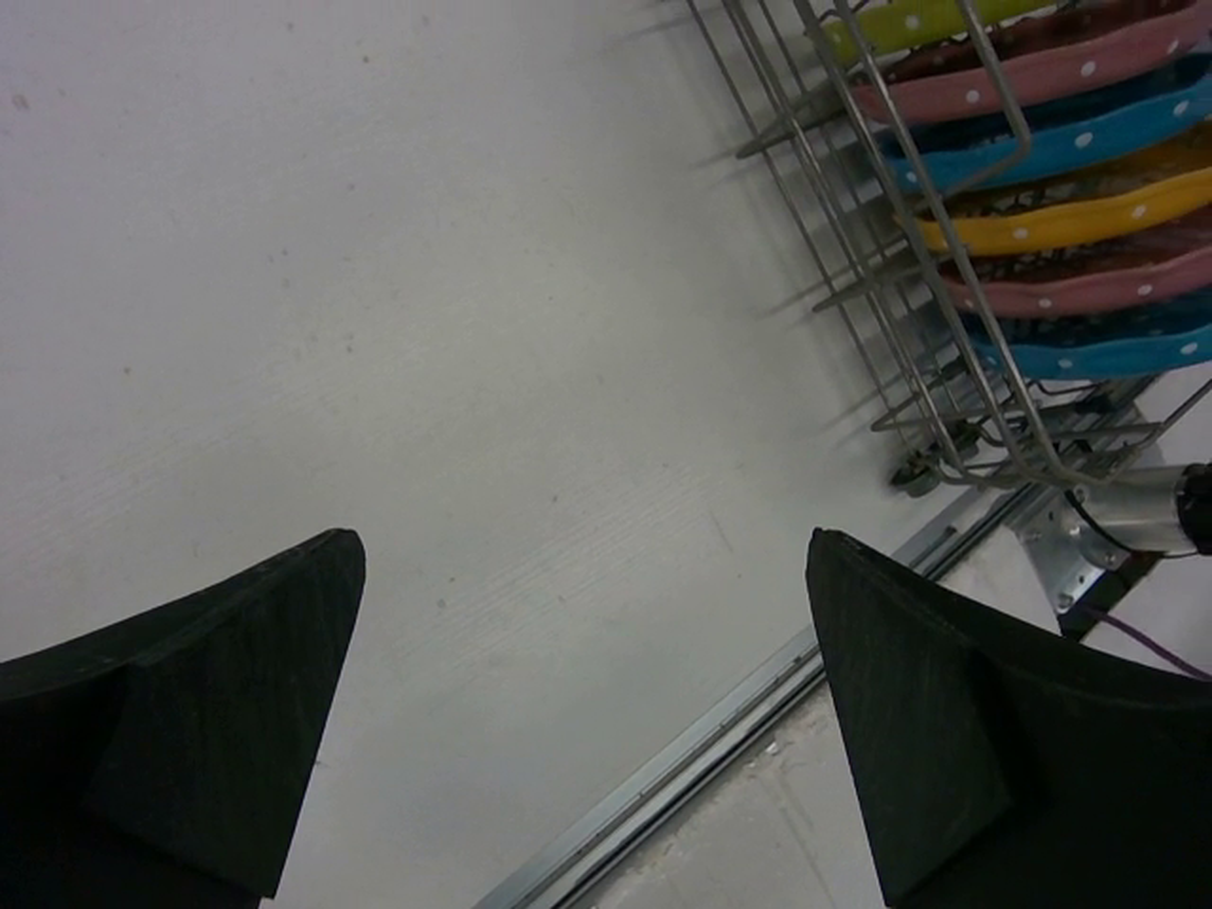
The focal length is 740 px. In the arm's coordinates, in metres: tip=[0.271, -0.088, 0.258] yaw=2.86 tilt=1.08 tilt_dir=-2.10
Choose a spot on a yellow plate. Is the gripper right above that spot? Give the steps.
Yellow plate: pixel (1159, 184)
Spot straight below the gripper: (399, 562)
Offset right in the picture ≈ 0.342 m
Offset up in the picture ≈ 0.185 m
Picture right, in the arm's axes = (cos(yaw), sin(yaw)) = (cos(2.86), sin(2.86)) = (-0.961, 0.278)
Picture up, in the arm's axes = (-sin(yaw), cos(yaw)) = (-0.278, -0.961)
Move = offset right * picture right + offset up * picture up = 0.342 * (-0.961, 0.278) + 0.185 * (-0.278, -0.961) = (-0.380, -0.083) m
Goal = tip + move = (0.271, -0.088) + (-0.380, -0.083) = (-0.109, -0.171) m
Length of the move = sqrt((-0.380)^2 + (-0.083)^2) = 0.389 m
Lined up (within 0.02 m)? 0.389 >= 0.02, so no
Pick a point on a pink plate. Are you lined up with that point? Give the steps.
Pink plate: pixel (1070, 52)
Spot straight below the gripper: (399, 562)
Offset right in the picture ≈ 0.285 m
Offset up in the picture ≈ 0.244 m
Picture right, in the arm's axes = (cos(yaw), sin(yaw)) = (cos(2.86), sin(2.86)) = (-0.961, 0.278)
Picture up, in the arm's axes = (-sin(yaw), cos(yaw)) = (-0.278, -0.961)
Move = offset right * picture right + offset up * picture up = 0.285 * (-0.961, 0.278) + 0.244 * (-0.278, -0.961) = (-0.342, -0.155) m
Goal = tip + move = (0.271, -0.088) + (-0.342, -0.155) = (-0.071, -0.243) m
Length of the move = sqrt((-0.342)^2 + (-0.155)^2) = 0.375 m
Lined up (within 0.02 m)? 0.375 >= 0.02, so no
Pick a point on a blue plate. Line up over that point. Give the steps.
Blue plate: pixel (1150, 339)
Spot straight below the gripper: (399, 562)
Offset right in the picture ≈ 0.359 m
Offset up in the picture ≈ 0.112 m
Picture right, in the arm's axes = (cos(yaw), sin(yaw)) = (cos(2.86), sin(2.86)) = (-0.961, 0.278)
Picture up, in the arm's axes = (-sin(yaw), cos(yaw)) = (-0.278, -0.961)
Move = offset right * picture right + offset up * picture up = 0.359 * (-0.961, 0.278) + 0.112 * (-0.278, -0.961) = (-0.376, -0.008) m
Goal = tip + move = (0.271, -0.088) + (-0.376, -0.008) = (-0.105, -0.096) m
Length of the move = sqrt((-0.376)^2 + (-0.008)^2) = 0.376 m
Lined up before the move (within 0.02 m)? 0.376 >= 0.02, so no
